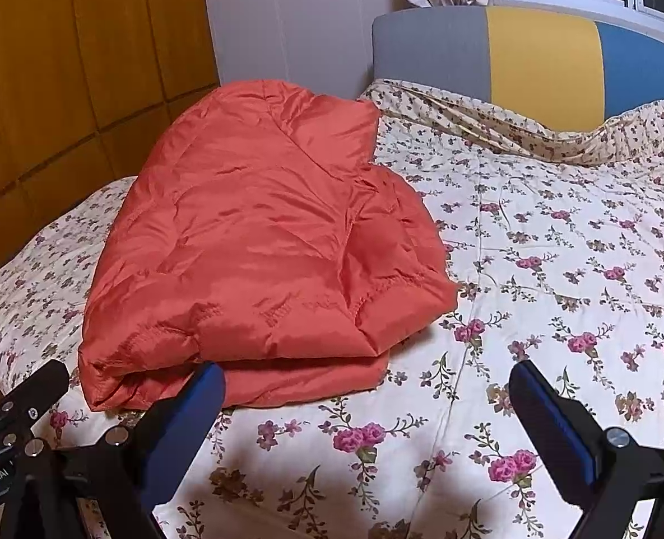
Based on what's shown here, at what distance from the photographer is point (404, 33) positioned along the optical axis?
908 millimetres

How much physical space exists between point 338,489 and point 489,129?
39.37 inches

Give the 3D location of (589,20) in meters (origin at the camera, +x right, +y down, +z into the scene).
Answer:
(0.806, -0.824, 0.651)

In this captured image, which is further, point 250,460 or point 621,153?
point 621,153

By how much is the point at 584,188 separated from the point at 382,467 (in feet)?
1.557

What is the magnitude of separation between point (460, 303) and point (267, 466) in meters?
0.203

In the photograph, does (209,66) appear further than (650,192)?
Yes

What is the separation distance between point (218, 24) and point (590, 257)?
1888mm

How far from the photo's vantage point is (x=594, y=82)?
0.700 m

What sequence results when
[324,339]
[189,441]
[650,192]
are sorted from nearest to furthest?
[189,441] < [324,339] < [650,192]

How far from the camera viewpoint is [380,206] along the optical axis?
261mm

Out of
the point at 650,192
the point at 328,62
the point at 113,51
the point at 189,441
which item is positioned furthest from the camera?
the point at 328,62

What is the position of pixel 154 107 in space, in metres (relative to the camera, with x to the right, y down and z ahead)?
(-0.805, -0.713, 1.266)

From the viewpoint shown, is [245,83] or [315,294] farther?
[245,83]

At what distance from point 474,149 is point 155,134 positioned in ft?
4.278

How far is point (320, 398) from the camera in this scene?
22.4 cm

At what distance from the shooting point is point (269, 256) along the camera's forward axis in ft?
0.687

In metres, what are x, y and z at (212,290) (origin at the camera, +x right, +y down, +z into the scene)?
(-0.066, 0.012, 0.183)

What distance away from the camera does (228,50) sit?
4.831 ft

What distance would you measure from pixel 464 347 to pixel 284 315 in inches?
5.68

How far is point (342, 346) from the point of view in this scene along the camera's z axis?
0.631 feet

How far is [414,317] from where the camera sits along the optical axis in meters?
0.205

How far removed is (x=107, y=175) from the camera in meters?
1.136
